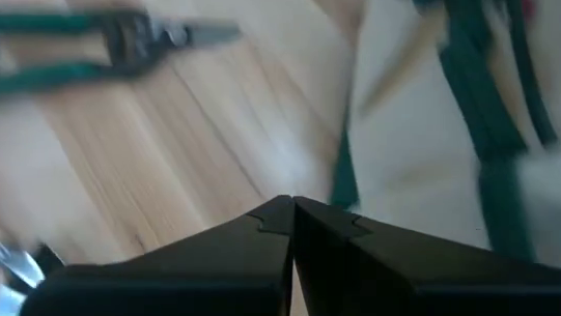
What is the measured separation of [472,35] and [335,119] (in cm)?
10.5

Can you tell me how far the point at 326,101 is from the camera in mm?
200

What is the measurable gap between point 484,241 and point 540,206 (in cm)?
3.9

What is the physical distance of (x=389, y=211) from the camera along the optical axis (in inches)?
7.45

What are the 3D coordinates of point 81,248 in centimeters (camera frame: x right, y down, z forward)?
(-10.4, 4.7, 17.0)

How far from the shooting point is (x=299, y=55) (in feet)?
0.672

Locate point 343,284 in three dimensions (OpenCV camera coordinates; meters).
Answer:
(0.012, 0.024, 0.064)

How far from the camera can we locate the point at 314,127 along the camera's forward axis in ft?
0.643

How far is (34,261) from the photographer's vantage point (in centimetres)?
15.7

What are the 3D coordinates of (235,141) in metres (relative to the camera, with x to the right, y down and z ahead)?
(-0.025, -0.009, 0.190)

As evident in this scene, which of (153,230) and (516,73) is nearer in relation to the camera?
(153,230)

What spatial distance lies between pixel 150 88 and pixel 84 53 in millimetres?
45

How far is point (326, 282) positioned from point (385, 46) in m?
0.177

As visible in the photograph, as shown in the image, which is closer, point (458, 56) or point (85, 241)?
point (85, 241)

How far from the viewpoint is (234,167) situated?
0.187 meters

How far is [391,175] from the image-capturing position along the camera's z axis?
7.62 inches

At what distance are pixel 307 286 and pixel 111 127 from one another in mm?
151

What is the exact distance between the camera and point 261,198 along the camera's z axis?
18.4 centimetres

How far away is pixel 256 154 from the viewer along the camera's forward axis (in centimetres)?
18.9

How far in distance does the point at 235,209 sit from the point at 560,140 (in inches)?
7.58
